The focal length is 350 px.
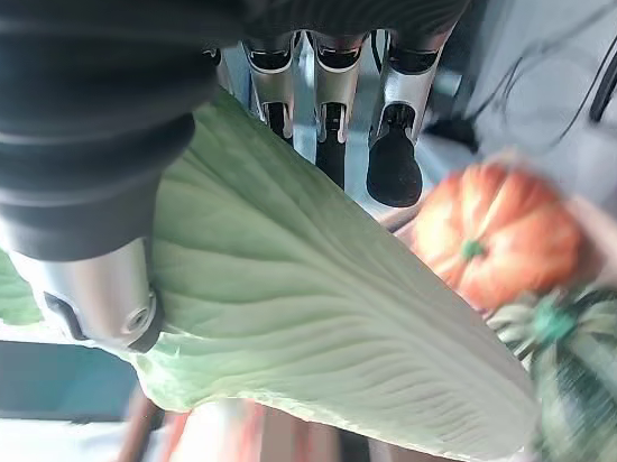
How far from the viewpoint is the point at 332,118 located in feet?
0.52

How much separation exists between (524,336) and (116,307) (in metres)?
0.49

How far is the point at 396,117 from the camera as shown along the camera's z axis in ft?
0.46

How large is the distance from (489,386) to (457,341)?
1.10 inches

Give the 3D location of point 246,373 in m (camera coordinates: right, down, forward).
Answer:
(-0.018, 0.041, 0.102)

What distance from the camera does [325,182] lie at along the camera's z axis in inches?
4.11

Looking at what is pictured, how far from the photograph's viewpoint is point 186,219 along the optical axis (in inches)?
3.17

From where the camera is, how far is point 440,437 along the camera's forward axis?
14.0 cm

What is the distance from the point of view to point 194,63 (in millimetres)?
56

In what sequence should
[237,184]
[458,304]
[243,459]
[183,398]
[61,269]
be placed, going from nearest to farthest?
[61,269], [237,184], [183,398], [458,304], [243,459]

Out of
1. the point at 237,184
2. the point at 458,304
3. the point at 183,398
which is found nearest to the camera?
the point at 237,184

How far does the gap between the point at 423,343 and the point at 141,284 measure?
0.09 m

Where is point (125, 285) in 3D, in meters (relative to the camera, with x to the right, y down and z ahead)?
(-0.035, 0.010, 0.068)

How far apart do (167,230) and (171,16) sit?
0.147 feet

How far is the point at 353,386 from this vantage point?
0.11m

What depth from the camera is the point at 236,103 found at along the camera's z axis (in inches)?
3.74

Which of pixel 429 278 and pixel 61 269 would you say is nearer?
pixel 61 269

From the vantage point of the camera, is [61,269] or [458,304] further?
[458,304]

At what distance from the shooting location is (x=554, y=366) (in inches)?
15.08

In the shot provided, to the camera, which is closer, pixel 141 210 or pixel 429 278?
pixel 141 210

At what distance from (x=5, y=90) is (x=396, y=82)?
0.367ft

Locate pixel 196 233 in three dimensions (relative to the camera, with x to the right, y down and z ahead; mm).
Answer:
(-26, 1, 82)

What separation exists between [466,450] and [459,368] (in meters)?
0.05
